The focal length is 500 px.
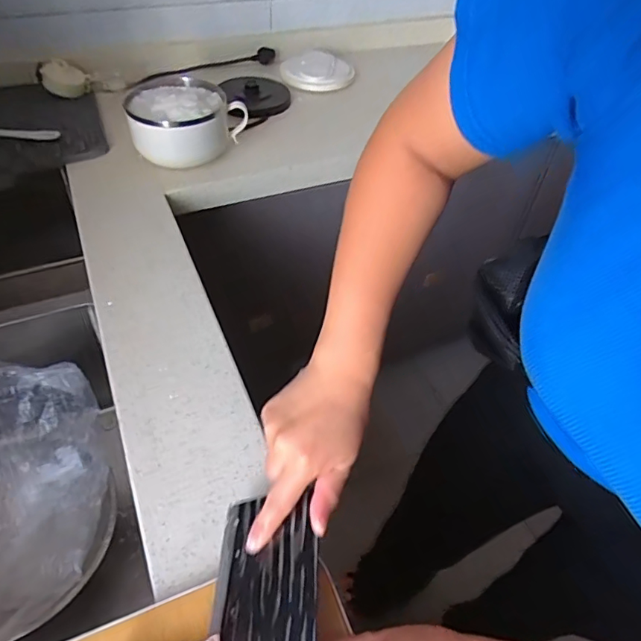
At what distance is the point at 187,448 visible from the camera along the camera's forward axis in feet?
1.513

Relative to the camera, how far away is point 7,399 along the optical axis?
546 millimetres

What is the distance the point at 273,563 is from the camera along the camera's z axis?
355 mm

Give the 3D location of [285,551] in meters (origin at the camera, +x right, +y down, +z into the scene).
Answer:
(-0.025, 0.163, 0.356)

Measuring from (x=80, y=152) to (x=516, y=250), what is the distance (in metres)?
0.645

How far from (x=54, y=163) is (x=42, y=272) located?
21.2cm

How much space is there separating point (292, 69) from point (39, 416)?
0.812 meters

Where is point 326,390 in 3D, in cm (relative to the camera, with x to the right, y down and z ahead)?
(0.5, 5.3, 38.1)

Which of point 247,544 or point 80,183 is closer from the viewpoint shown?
point 247,544

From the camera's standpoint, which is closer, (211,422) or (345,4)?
(211,422)

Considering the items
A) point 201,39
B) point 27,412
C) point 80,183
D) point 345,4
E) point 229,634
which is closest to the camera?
point 229,634

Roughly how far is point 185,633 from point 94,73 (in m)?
0.882

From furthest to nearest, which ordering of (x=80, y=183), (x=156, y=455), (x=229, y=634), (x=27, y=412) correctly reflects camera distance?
1. (x=80, y=183)
2. (x=27, y=412)
3. (x=156, y=455)
4. (x=229, y=634)

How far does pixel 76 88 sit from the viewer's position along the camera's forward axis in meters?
0.869

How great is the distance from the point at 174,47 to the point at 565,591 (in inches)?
43.14

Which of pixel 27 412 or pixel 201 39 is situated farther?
pixel 201 39

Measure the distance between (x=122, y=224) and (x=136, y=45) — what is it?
437mm

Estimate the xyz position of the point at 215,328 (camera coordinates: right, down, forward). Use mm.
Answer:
(-116, 9, 552)

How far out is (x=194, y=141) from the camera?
0.726 metres

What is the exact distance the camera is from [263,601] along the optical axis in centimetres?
34.2

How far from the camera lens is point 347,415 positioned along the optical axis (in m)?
0.367

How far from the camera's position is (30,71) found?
0.854 meters

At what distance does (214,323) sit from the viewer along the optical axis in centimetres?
55.6
